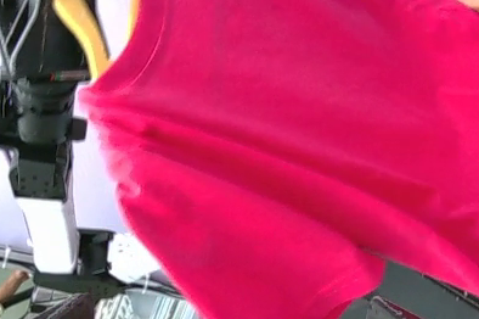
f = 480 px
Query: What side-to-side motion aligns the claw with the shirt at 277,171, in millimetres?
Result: right 34 mm
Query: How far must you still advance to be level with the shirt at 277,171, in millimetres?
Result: around 153 mm
